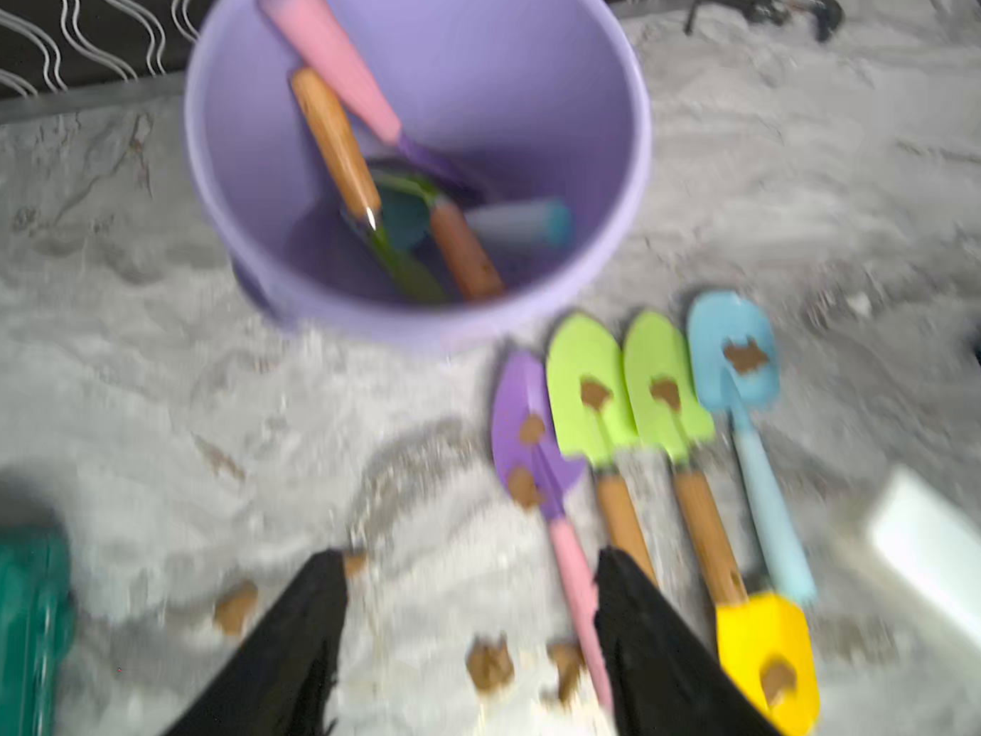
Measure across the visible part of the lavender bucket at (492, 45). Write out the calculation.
True size ≈ 20.3 cm
Edge pixels: (198, 193), (639, 68)
Size in the image = √((639 - 198)² + (193 - 68)²) = 458 px
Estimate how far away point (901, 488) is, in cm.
17.7
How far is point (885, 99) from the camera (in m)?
0.47
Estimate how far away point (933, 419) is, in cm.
38.6
